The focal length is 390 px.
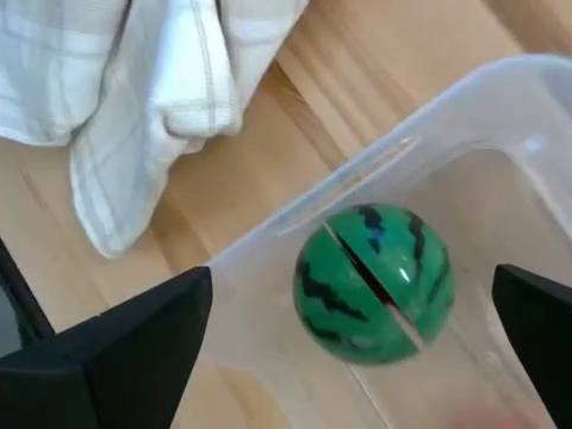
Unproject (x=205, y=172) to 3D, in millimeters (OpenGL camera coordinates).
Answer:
(-44, 23, -219)

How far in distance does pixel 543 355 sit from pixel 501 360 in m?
0.104

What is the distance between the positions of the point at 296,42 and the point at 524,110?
0.112m

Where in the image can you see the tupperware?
(552, 109)

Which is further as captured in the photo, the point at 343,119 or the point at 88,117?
the point at 88,117

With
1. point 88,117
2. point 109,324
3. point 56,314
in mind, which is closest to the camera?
point 109,324

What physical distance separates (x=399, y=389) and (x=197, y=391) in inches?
4.70

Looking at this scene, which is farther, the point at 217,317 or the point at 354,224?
the point at 217,317

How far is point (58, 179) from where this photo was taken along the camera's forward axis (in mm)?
258

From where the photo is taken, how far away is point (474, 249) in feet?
0.556

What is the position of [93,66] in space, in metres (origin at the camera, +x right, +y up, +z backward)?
(-0.095, 0.074, -0.201)

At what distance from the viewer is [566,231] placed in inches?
6.11

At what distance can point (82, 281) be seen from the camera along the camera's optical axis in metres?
0.258

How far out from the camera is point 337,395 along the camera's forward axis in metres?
0.200

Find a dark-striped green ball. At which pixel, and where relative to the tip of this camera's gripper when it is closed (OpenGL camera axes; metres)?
[375,284], offset (0.009, -0.003, -0.016)

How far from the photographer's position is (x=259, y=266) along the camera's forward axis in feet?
0.693

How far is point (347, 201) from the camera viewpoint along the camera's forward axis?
190mm

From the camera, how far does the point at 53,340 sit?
69 millimetres

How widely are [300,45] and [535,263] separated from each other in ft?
0.494
